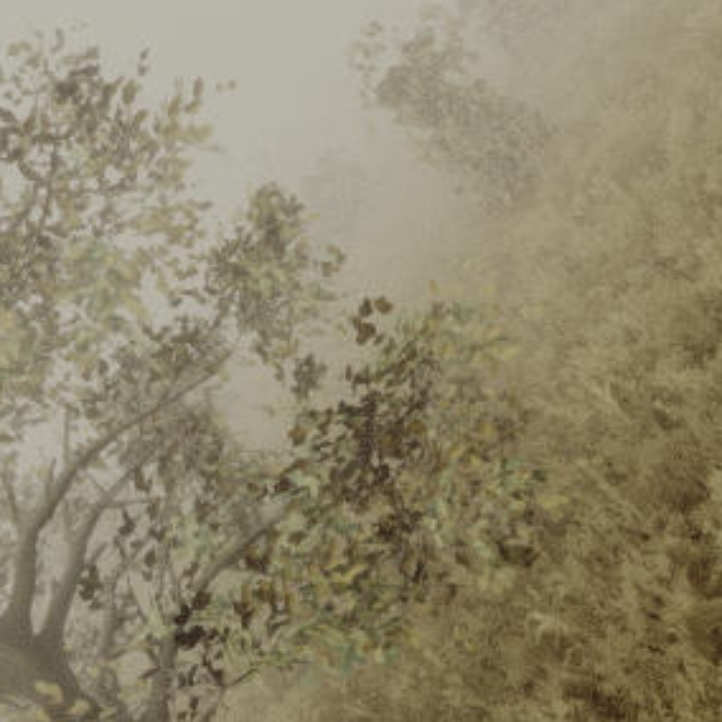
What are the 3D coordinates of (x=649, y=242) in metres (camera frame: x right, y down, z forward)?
(2.83, -1.19, 8.00)

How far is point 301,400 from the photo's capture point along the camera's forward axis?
6.82 m

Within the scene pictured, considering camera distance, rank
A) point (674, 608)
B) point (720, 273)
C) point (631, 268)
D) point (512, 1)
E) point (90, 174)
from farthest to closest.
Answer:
point (512, 1), point (631, 268), point (720, 273), point (90, 174), point (674, 608)

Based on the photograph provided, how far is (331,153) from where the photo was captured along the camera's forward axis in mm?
23019

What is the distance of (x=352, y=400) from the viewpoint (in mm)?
12567

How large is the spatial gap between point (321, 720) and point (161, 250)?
456 centimetres

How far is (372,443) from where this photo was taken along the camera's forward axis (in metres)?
5.77

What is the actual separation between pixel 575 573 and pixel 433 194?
11897mm

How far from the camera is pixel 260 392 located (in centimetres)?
2036

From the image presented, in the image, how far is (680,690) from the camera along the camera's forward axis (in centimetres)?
449

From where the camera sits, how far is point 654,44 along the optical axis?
10231mm

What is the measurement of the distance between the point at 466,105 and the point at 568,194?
1.96m

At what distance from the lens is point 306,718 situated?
7.35 m

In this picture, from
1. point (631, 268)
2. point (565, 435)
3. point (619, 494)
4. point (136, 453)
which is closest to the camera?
point (619, 494)

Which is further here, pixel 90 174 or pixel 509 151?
pixel 509 151

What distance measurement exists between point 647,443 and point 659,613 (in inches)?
44.9

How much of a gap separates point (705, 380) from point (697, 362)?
98cm

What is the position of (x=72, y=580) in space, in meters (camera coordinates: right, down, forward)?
(-2.49, 1.86, 7.11)

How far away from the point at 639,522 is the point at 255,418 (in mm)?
14012

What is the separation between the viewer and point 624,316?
278 inches

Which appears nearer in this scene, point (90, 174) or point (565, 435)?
point (90, 174)

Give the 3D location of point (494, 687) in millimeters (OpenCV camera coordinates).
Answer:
(925, 2249, 5897)

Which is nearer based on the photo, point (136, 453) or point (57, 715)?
point (57, 715)
